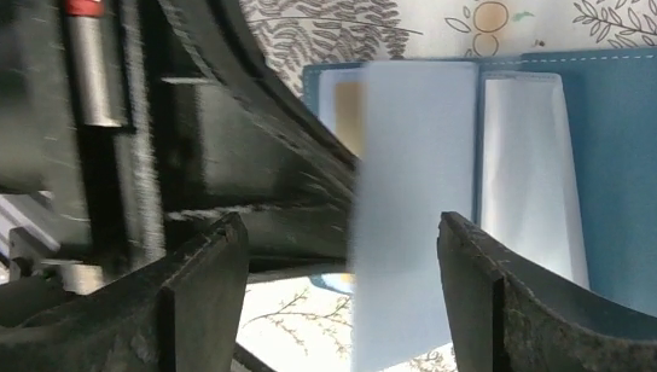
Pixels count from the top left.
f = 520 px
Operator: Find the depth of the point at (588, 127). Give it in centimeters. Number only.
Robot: 16.3
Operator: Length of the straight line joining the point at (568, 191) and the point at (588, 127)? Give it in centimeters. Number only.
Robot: 2.4
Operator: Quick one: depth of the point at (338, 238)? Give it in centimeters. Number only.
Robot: 16.1
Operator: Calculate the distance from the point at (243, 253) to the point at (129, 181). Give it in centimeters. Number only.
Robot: 3.8
